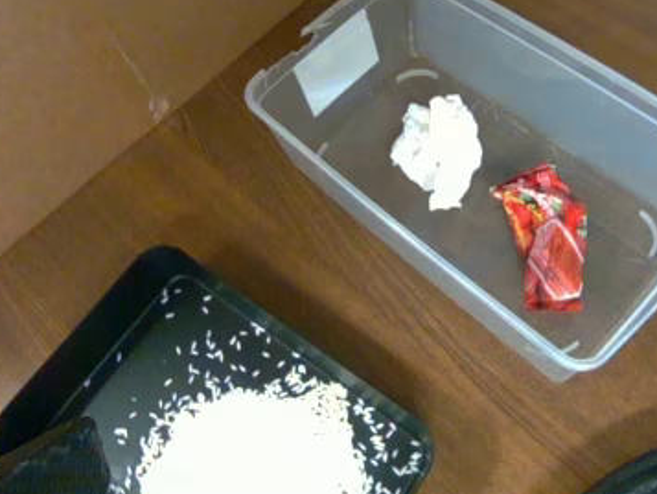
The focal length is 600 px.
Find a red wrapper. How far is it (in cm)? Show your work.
Position in the image: (543, 212)
Edges: (531, 170), (570, 310)
Apparent size = √((570 - 531)² + (310 - 170)²) = 145 px
True size ≈ 11.1 cm
Distance = focal length · true size / apparent size = 600 · 11.1 / 145 = 45.9 cm
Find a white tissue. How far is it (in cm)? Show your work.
Position in the image: (438, 148)
Edges: (420, 184), (461, 102)
Apparent size = √((461 - 420)² + (184 - 102)²) = 92 px
True size ≈ 7.4 cm
Distance = focal length · true size / apparent size = 600 · 7.4 / 92 = 48.3 cm
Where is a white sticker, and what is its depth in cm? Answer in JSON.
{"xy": [345, 58], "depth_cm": 50.8}
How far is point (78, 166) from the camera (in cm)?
52.2
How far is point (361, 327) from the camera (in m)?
0.455
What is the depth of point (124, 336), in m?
0.463
